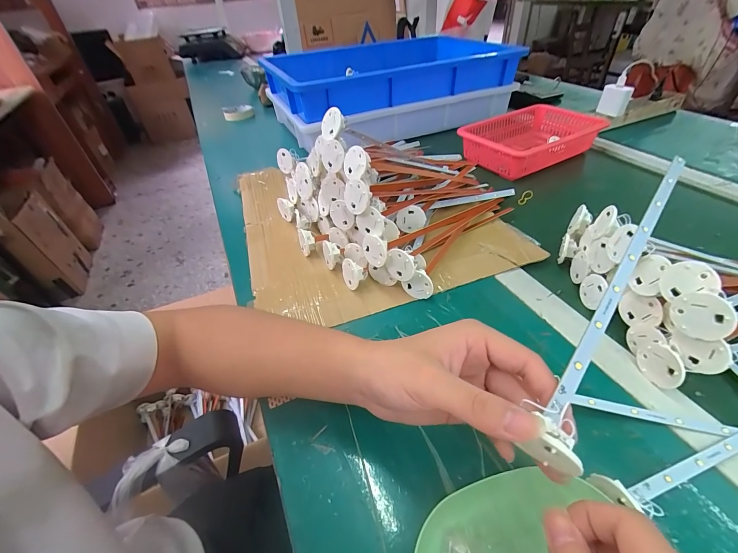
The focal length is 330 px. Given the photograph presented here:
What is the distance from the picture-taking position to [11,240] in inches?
56.76

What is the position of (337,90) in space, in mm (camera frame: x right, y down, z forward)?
(-62, -371, 655)

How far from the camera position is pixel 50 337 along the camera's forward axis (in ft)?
0.776

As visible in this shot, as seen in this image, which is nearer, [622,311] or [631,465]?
[631,465]

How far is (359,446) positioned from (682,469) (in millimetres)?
240

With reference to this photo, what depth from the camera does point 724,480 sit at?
0.238 meters

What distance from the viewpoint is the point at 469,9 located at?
1.045 meters

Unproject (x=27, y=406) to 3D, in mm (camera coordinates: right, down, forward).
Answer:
(-223, 85, 214)

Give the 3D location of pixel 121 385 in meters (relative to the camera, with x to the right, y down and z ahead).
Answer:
(-0.204, 0.090, 0.271)

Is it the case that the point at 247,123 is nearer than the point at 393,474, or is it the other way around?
the point at 393,474

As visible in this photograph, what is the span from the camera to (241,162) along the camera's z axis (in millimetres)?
1284

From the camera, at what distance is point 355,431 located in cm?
28.6

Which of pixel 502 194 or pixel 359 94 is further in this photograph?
pixel 359 94

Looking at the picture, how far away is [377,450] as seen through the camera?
27.5 centimetres

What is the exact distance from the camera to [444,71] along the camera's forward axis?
0.721 meters

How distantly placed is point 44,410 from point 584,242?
1.755 ft

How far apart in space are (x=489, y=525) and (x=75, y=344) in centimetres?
32.6

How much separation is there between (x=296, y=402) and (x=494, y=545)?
0.189 metres

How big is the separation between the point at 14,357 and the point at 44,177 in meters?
2.493

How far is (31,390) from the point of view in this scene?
0.709 feet

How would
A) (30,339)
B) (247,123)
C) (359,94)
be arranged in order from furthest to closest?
(247,123)
(359,94)
(30,339)

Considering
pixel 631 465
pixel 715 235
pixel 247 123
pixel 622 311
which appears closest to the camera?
pixel 631 465

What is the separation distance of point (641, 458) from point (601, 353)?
92 millimetres
